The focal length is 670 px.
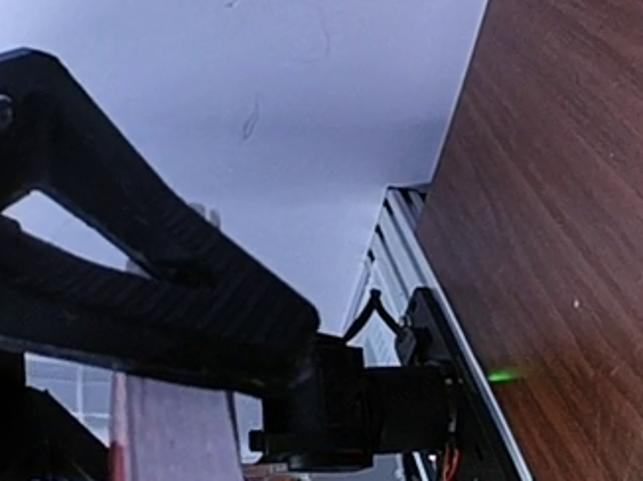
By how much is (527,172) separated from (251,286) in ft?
1.114

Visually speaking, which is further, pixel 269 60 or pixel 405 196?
pixel 405 196

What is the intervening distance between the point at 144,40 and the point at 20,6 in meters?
0.102

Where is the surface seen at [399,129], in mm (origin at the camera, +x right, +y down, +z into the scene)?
(68, -97, 578)

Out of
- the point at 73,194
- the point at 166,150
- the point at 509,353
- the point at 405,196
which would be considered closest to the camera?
the point at 73,194

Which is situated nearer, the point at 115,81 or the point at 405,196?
the point at 115,81

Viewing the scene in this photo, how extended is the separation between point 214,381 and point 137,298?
14 millimetres

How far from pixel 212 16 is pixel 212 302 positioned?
442 millimetres

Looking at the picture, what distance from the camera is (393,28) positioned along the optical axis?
514 millimetres

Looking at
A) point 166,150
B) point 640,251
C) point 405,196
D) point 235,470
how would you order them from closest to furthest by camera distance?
1. point 235,470
2. point 640,251
3. point 166,150
4. point 405,196

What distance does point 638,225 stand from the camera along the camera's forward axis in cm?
30.3

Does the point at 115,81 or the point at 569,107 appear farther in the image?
the point at 115,81

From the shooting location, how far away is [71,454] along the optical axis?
14.7 centimetres

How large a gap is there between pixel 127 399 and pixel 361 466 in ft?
1.169

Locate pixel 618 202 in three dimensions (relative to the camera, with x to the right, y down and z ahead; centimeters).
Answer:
(15.1, -1.8, 31.8)

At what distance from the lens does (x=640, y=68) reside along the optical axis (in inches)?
11.79

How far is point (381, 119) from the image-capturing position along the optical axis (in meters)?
0.569

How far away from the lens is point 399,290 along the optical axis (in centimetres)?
58.3

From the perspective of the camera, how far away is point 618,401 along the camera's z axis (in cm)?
30.8

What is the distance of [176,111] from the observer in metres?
0.531

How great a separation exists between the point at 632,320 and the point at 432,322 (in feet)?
0.677

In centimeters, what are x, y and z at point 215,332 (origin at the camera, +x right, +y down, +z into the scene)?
(-1.3, 1.2, 8.3)

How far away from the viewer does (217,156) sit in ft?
1.852
